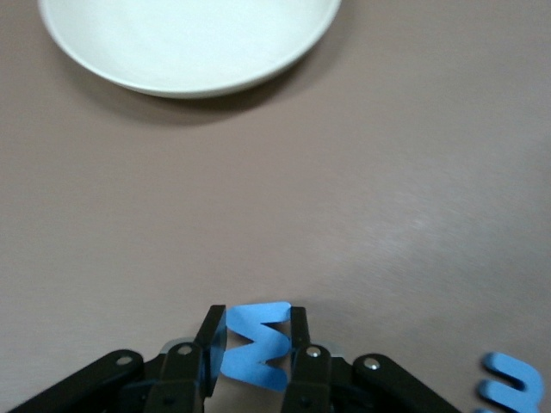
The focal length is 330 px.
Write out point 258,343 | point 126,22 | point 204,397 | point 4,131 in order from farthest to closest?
1. point 126,22
2. point 4,131
3. point 258,343
4. point 204,397

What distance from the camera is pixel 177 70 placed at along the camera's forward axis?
8.75 inches

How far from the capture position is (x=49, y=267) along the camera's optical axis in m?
0.184

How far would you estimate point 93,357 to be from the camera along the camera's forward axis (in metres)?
0.169

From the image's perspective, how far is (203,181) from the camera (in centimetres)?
20.1

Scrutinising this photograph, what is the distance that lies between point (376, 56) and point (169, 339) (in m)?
0.223

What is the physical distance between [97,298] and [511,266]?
22.8 cm

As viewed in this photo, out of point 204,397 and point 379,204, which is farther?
point 379,204

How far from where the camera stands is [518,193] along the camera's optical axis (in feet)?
0.653

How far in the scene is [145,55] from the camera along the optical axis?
22.5cm

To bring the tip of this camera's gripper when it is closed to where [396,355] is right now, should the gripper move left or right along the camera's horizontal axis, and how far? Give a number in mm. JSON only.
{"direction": "right", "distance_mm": 71}

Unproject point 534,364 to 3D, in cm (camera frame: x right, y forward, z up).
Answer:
(13.0, 16.8, -7.8)

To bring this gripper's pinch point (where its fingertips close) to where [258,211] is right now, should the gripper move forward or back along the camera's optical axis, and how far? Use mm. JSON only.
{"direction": "forward", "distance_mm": 31}

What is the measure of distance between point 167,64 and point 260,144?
8.6cm

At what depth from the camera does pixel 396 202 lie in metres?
0.197

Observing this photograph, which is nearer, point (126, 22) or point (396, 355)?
point (396, 355)

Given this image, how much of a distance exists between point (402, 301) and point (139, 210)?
0.156 meters

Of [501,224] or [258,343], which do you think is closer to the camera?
[258,343]

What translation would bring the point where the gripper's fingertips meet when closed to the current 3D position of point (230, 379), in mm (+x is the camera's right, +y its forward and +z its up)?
(-14, 1, -22)

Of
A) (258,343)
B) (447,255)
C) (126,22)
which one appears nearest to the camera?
(258,343)

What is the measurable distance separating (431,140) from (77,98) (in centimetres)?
23.3

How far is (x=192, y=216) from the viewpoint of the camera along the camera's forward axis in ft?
0.635

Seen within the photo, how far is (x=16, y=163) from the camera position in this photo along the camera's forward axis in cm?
20.4

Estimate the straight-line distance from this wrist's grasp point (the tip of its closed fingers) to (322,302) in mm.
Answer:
39

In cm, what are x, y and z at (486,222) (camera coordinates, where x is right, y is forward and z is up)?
(12.1, 19.3, -0.7)

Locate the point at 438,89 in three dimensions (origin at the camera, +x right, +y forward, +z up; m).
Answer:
(0.108, 0.223, 0.081)

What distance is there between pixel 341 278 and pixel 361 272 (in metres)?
0.012
